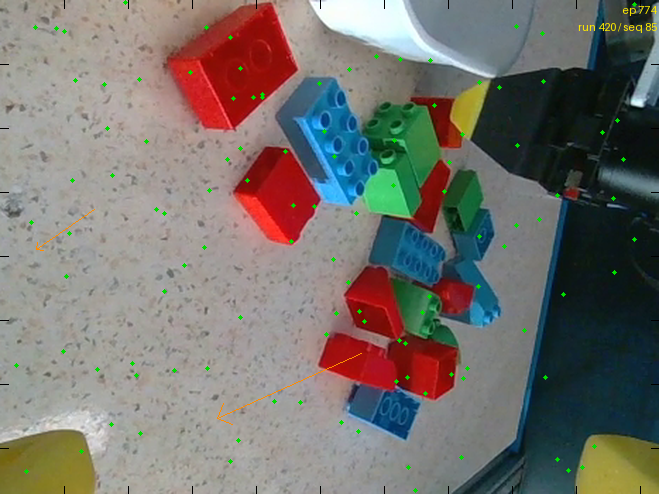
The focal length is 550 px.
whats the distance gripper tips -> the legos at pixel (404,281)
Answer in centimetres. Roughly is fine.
31
